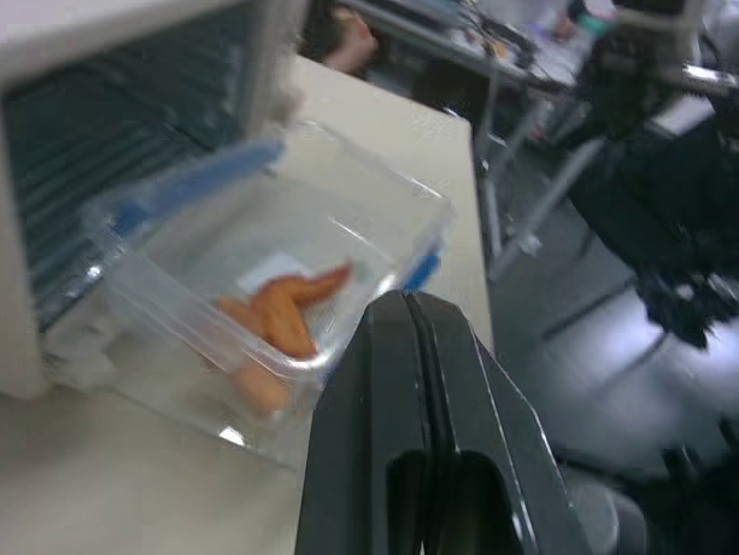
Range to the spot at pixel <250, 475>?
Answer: 26 cm.
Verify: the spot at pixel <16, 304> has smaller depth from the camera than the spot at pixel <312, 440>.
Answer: No.
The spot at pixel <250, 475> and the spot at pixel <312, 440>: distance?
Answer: 22 cm.
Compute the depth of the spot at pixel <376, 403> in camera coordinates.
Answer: 6 cm.
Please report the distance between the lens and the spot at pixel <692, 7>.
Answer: 28 cm.
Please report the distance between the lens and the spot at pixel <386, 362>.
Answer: 7 cm.
